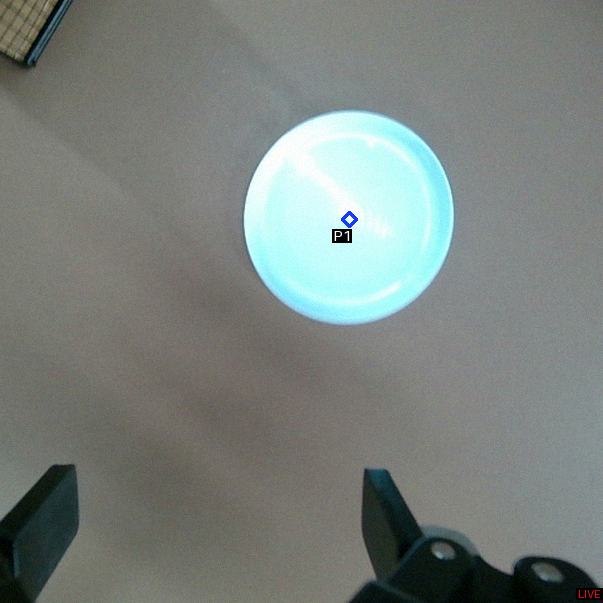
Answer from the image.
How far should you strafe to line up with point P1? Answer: Right by 10.0 cm.
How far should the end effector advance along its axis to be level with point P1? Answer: Around 30.1 cm.
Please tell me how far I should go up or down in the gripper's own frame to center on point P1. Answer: Up by 10.4 cm.
